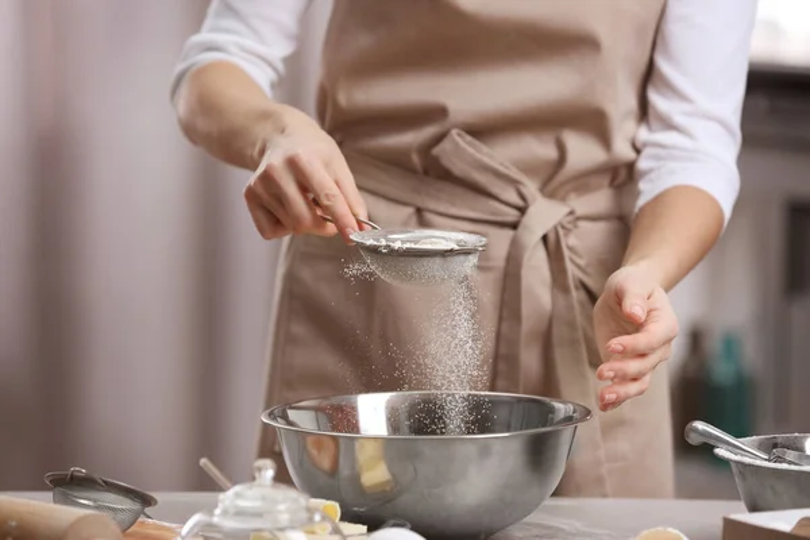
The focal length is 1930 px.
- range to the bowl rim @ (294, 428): 4.8ft
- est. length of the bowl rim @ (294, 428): 0.9ft
